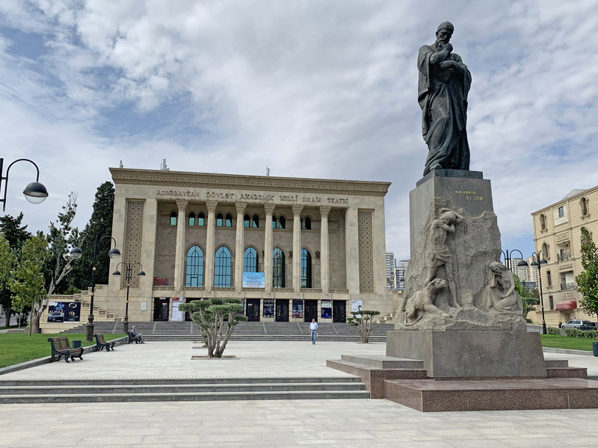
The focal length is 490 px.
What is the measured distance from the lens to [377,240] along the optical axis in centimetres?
4977

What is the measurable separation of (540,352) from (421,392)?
342 cm

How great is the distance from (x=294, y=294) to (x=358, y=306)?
634cm

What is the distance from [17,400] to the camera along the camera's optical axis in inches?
361

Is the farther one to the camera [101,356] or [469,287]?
[101,356]

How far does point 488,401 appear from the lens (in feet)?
27.4

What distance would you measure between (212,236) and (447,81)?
123ft

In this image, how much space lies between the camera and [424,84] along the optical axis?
41.0ft

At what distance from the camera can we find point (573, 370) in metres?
10.4

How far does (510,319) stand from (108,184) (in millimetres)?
50107

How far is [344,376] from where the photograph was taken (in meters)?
10.9

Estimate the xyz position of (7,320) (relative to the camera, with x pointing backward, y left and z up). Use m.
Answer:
(-49.89, 30.48, -10.11)

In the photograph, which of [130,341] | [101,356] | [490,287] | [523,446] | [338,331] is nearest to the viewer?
[523,446]

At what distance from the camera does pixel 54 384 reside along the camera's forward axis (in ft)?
33.1

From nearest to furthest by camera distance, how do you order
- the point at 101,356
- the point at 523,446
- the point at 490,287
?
the point at 523,446 → the point at 490,287 → the point at 101,356

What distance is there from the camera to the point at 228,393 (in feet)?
32.2

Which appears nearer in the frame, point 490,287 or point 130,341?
point 490,287

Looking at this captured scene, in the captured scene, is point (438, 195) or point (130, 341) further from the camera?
point (130, 341)

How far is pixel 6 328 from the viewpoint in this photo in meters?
46.5

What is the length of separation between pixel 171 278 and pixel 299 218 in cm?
1409

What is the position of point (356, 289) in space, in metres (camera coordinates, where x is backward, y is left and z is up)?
(-47.88, -5.59, -6.41)

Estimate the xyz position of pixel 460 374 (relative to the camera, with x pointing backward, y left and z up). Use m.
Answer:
(-9.67, -3.16, -2.96)

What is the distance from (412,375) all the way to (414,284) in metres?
2.43
